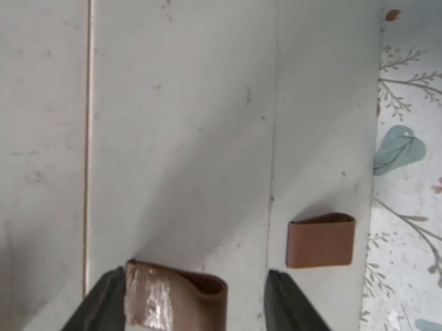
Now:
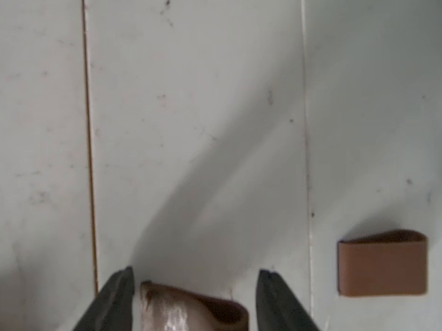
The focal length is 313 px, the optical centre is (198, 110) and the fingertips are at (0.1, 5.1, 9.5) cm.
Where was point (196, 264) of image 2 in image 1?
[176, 243]
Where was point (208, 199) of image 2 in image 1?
[191, 184]
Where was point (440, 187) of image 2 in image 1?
[365, 179]
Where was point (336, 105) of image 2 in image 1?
[297, 107]
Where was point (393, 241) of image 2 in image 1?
[330, 222]
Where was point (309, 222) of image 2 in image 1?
[269, 205]
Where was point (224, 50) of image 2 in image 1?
[214, 50]
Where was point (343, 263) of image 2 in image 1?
[292, 240]
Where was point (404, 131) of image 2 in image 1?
[343, 132]
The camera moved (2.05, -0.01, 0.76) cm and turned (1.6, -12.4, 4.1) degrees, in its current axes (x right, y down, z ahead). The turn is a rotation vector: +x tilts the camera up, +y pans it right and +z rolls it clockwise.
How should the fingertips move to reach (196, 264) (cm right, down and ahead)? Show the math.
Same point in image 1: (176, 243)
Lens distortion: small
Without the rotation = (176, 243) rotated by (-1.6, 12.4, -4.1) degrees = (254, 254)
Parallax in x = 254 - 196 = 58 px
Pixels from centre = 254 - 198 = 56 px
Depth = (focal length * move right - pixels from centre * move ahead) / parallax = (313 * 2.05 - 56 * 0.76) / 58 = (641.65 - 42.56) / 58 = 599.09 / 58 = 10.3 cm
Right of the camera: about -0.1 cm
Down from the camera: about 4.7 cm
Offset = (right, down, depth) - fingertips = (-0.1, 4.7, 10.3) - (0.1, 5.1, 9.5) = (-0.2, -0.4, 0.8) cm
Between the fingers? maybe
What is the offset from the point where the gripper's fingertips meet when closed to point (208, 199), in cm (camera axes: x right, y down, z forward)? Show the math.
Same point in image 1: (191, 184)
Lens distortion: small
Without the rotation = (191, 184) rotated by (-1.6, 12.4, -4.1) degrees = (266, 193)
Parallax in x = 266 - 208 = 58 px
Pixels from centre = 266 - 198 = 68 px
Depth = (focal length * move right - pixels from centre * move ahead) / parallax = (313 * 2.05 - 68 * 0.76) / 58 = (641.65 - 51.68) / 58 = 589.97 / 58 = 10.2 cm
Right of the camera: about 0.3 cm
Down from the camera: about 2.7 cm
Offset = (right, down, depth) - fingertips = (0.3, 2.7, 10.2) - (0.1, 5.1, 9.5) = (0.2, -2.4, 0.7) cm
Between the fingers? no
